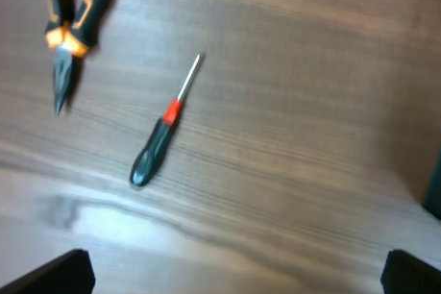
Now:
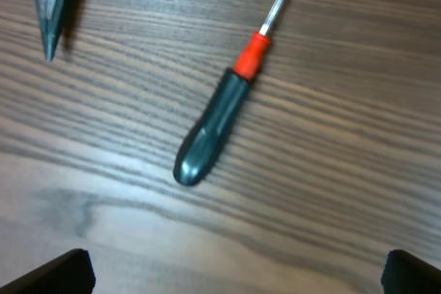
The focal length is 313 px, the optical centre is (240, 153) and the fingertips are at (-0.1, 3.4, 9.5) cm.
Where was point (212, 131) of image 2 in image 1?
[151, 153]
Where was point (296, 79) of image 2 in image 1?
[200, 122]
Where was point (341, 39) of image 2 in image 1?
[222, 101]
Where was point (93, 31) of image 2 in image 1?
[84, 98]
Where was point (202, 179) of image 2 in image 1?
[147, 183]
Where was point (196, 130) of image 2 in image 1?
[142, 153]
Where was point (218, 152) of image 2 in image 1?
[158, 166]
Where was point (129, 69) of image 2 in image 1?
[104, 120]
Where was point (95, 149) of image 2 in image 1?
[81, 168]
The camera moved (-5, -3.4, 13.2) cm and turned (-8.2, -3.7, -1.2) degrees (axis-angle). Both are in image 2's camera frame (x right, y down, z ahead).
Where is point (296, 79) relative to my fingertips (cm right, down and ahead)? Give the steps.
Same point in image 1: (200, 122)
Lens distortion: small
With the camera's turn undone = (200, 122) rotated by (8.2, 3.7, 1.2) degrees = (221, 75)
Parallax in x = 221 - 296 = -75 px
Pixels from centre = 221 - 240 = -19 px
Depth = (focal length * move right - pixels from centre * move ahead) / parallax = (313 * (-5) - (-19) * 13.2) / (-75) = (-1565 - (-250.8)) / (-75) = -1314.2 / (-75) = 17.5 cm
Right of the camera = (x - centre x) * depth / focal length = (296 - 240) * 17.5 / 313 = 3.1 cm
Down from the camera = (y - centre y) * depth / focal length = (79 - 153) * 17.5 / 313 = -4.1 cm
Offset = (right, down, depth) - fingertips = (3.1, -4.1, 17.5) - (-0.1, 3.4, 9.5) = (3.2, -7.5, 8.0) cm
Between the fingers? no
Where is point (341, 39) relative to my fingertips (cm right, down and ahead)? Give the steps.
Same point in image 1: (222, 101)
Lens distortion: small
With the camera's turn undone = (222, 101) rotated by (8.2, 3.7, 1.2) degrees = (244, 53)
Parallax in x = 244 - 341 = -97 px
Pixels from centre = 244 - 240 = 4 px
Depth = (focal length * move right - pixels from centre * move ahead) / parallax = (313 * (-5) - 4 * 13.2) / (-97) = (-1565 - 52.8) / (-97) = -1617.8 / (-97) = 16.7 cm
Right of the camera = (x - centre x) * depth / focal length = (341 - 240) * 16.7 / 313 = 5.4 cm
Down from the camera = (y - centre y) * depth / focal length = (39 - 153) * 16.7 / 313 = -6.1 cm
Offset = (right, down, depth) - fingertips = (5.4, -6.1, 16.7) - (-0.1, 3.4, 9.5) = (5.5, -9.5, 7.2) cm
Between the fingers? no
